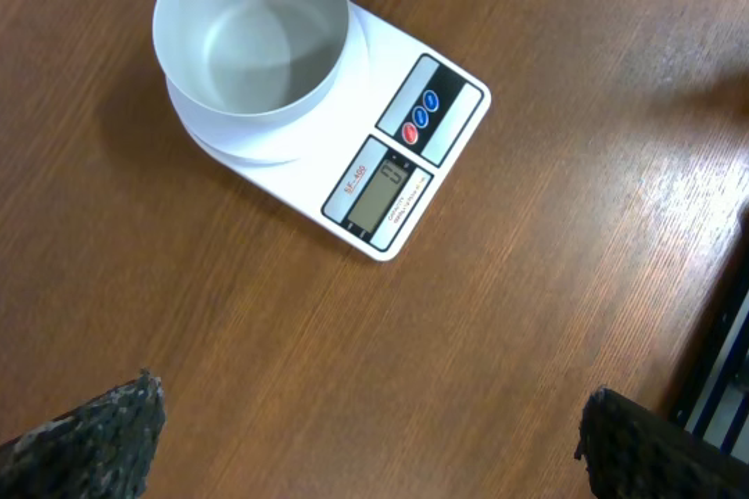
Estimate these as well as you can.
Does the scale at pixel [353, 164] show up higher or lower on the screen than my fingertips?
higher
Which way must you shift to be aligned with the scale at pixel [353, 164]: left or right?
left
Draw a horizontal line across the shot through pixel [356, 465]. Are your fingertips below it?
no
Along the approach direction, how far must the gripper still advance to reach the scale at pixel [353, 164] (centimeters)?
roughly 24.6 centimeters
